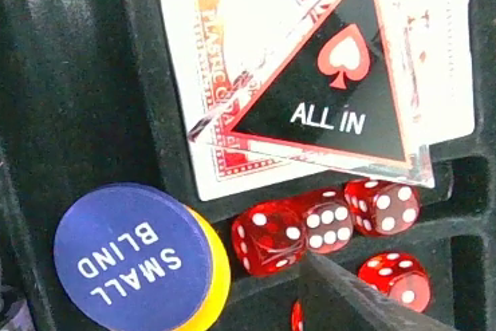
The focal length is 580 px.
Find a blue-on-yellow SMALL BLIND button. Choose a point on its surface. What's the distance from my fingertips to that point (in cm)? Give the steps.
Where the fingertips would meet: at (147, 263), depth ~ 14.9 cm
Blue-on-yellow SMALL BLIND button: at (134, 259), depth ~ 16.6 cm
Forward = object depth - fingertip depth = 16.6 - 14.9 = 1.7 cm
Right of the fingertips ~ -0.4 cm
Down from the fingertips ~ 0.1 cm
Total distance = sqrt(forward**2 + right**2 + down**2) = sqrt(1.7**2 + (-0.4)**2 + 0.1**2) = 1.7 cm
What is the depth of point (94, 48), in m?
0.164
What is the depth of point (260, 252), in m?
0.171
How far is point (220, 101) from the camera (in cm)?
15.9
